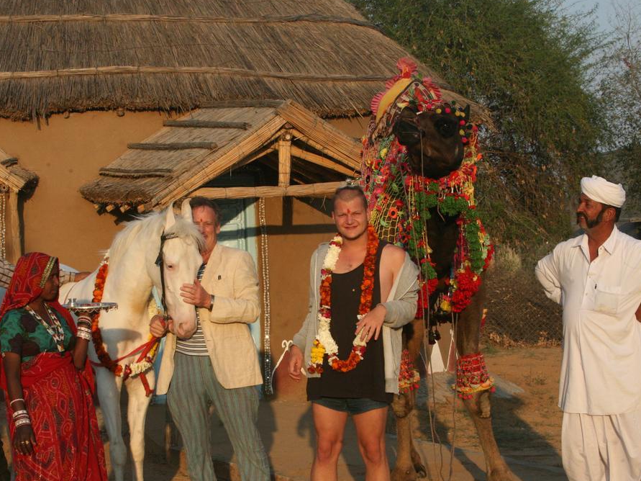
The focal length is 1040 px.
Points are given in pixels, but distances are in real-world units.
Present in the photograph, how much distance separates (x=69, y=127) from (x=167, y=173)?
2.04 metres

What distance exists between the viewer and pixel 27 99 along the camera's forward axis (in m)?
11.4

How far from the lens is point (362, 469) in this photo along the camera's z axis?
27.0ft

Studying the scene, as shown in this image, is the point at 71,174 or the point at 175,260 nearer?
the point at 175,260

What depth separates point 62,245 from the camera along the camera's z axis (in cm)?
1155

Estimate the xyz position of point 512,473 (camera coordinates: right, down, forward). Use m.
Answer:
(1.40, 1.70, 7.68)

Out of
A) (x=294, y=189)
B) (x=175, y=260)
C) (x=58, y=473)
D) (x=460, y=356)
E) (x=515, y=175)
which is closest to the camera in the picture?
(x=58, y=473)

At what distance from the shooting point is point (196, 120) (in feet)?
37.8

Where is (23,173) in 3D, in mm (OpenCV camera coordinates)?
(-3190, -716, 11064)

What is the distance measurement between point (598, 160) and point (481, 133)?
7.86ft

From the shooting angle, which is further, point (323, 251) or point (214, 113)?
point (214, 113)

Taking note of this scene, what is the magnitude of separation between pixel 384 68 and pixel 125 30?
3358 millimetres

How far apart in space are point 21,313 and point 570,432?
3091mm

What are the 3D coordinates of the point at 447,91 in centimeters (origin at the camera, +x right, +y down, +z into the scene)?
(169, -200, 1407)

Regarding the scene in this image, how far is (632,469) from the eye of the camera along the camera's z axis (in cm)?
574

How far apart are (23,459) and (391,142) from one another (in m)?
3.31

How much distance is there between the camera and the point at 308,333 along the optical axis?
5.65 m

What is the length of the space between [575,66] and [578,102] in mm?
1295

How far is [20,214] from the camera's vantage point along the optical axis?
11443 millimetres

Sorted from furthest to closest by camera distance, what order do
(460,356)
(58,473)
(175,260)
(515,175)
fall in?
(515,175) > (460,356) > (175,260) > (58,473)

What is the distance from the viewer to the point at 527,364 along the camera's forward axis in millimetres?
14912

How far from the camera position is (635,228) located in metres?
22.8

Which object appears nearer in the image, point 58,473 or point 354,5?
point 58,473
